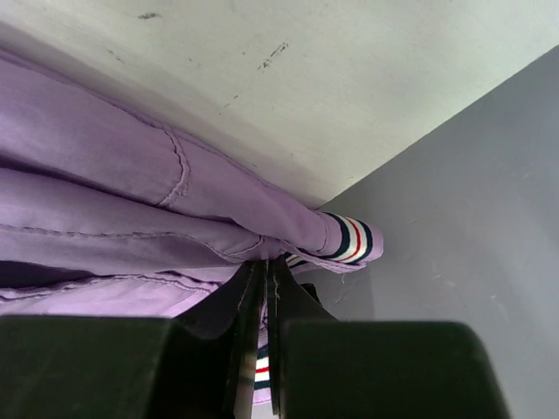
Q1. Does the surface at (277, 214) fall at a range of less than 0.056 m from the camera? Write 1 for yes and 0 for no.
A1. 0

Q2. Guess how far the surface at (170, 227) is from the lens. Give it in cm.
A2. Approximately 11.0 cm.

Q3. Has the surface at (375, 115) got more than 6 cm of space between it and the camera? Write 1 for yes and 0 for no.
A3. 1

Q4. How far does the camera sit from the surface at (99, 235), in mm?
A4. Approximately 103 mm.

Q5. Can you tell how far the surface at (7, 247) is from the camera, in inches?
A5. Approximately 3.8 in.

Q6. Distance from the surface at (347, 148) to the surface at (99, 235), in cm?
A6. Approximately 8.0 cm.

